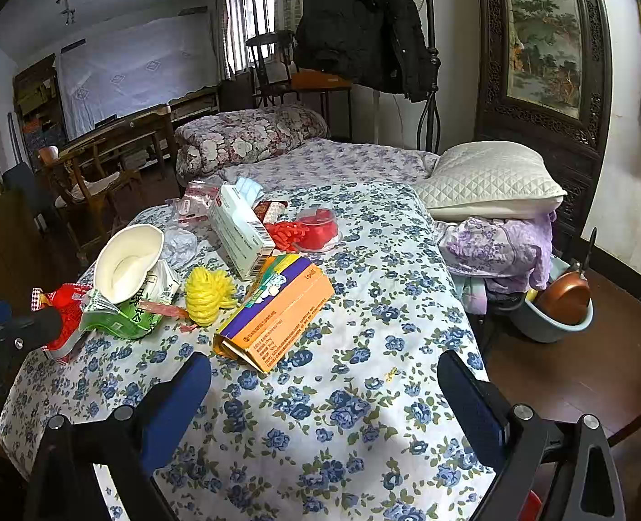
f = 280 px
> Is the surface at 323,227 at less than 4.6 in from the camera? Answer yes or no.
No
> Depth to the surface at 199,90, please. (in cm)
270.5 cm
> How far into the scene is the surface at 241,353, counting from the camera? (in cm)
16.4 cm
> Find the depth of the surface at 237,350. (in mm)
164 mm
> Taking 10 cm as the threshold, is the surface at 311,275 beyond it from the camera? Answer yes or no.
Yes
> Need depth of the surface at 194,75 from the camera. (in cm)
257.0 cm
